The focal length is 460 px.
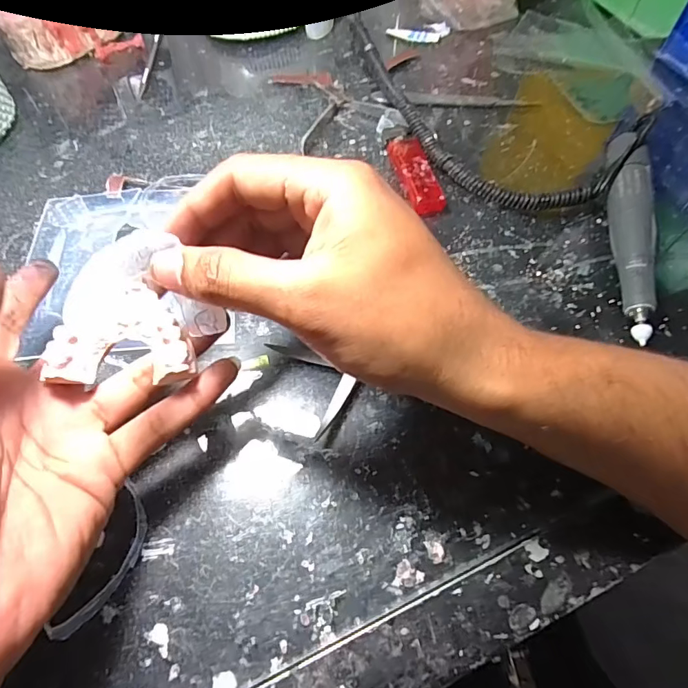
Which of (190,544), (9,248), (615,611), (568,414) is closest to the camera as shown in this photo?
(568,414)

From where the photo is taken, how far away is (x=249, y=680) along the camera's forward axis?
19.0cm

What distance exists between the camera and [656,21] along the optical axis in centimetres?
43.0

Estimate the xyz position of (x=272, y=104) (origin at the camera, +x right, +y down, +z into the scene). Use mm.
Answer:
(-59, -198, 382)

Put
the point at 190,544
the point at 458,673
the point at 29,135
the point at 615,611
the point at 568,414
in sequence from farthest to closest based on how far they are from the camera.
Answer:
the point at 615,611 > the point at 29,135 > the point at 190,544 > the point at 458,673 > the point at 568,414

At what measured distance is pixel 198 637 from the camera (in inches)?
7.69

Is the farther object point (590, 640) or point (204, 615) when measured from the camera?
point (590, 640)

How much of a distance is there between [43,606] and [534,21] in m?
0.579

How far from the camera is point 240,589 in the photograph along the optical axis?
0.205 meters

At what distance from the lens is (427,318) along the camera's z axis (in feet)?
0.512

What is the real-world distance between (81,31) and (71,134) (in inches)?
4.48

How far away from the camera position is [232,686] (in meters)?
0.188

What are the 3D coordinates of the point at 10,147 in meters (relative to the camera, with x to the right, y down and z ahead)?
(-0.252, -0.149, 0.349)

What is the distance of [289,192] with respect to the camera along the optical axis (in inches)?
6.69

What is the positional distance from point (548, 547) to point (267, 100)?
1.239ft

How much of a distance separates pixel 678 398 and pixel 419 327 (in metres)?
0.096

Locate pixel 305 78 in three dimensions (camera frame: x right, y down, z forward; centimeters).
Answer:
(-3.4, -22.9, 39.7)

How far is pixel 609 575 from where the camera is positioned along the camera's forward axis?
8.32 inches

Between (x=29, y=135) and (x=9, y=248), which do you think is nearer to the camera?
(x=9, y=248)

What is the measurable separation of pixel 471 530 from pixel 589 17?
19.91 inches

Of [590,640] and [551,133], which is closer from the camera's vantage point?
[551,133]

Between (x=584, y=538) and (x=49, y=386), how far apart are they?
252 millimetres

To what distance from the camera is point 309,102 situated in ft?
1.252
